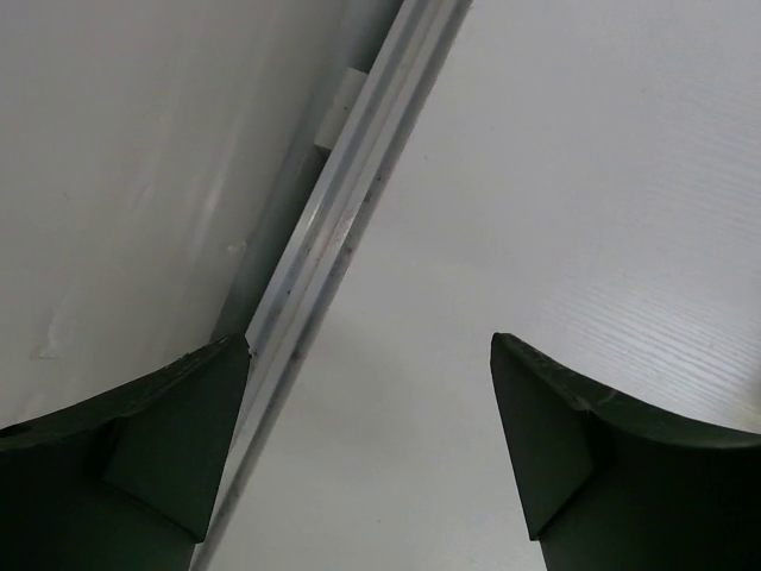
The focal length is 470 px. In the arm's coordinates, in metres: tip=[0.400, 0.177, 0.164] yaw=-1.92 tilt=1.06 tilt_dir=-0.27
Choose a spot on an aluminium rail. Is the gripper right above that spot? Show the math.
Aluminium rail: pixel (339, 196)
Spot straight below the gripper: (411, 354)
Gap right in the image: about -0.049 m
Gap up in the image: about 0.110 m
Image right, in the arm's axes = (cos(yaw), sin(yaw)) = (cos(-1.92), sin(-1.92)) = (-0.342, -0.940)
Image up, in the arm's axes = (-sin(yaw), cos(yaw)) = (0.940, -0.342)
Move = gap right * image right + gap up * image up = -0.049 * (-0.342, -0.940) + 0.110 * (0.940, -0.342) = (0.120, 0.008) m
New position = tip + move = (0.400, 0.177) + (0.120, 0.008) = (0.520, 0.185) m
Distance to move = sqrt(0.120^2 + 0.008^2) = 0.120 m
Lined up (within 0.02 m)? 0.120 >= 0.02, so no
